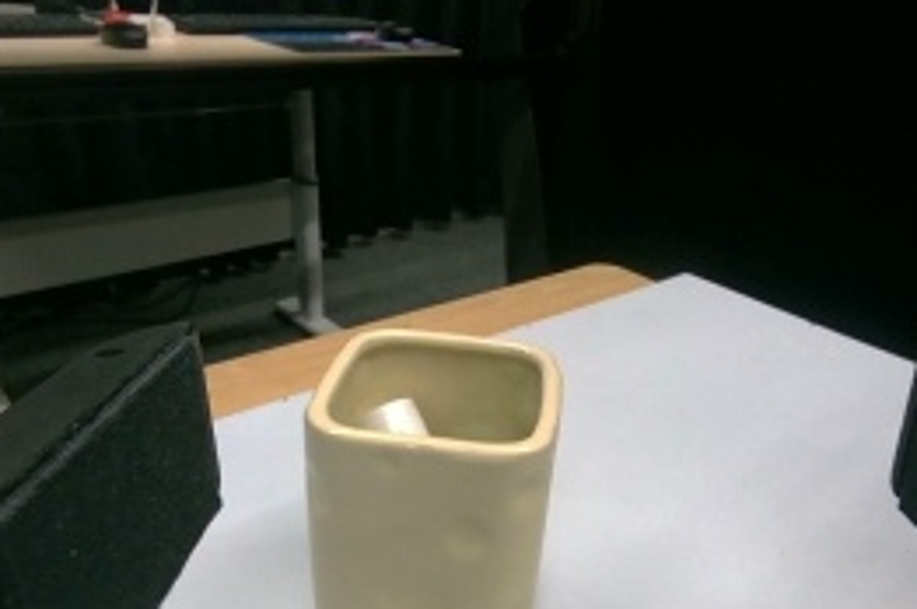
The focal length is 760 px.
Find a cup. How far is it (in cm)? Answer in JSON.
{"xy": [435, 404], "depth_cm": 31.2}
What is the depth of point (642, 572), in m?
0.348
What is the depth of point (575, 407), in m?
0.476
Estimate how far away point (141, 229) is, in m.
1.663
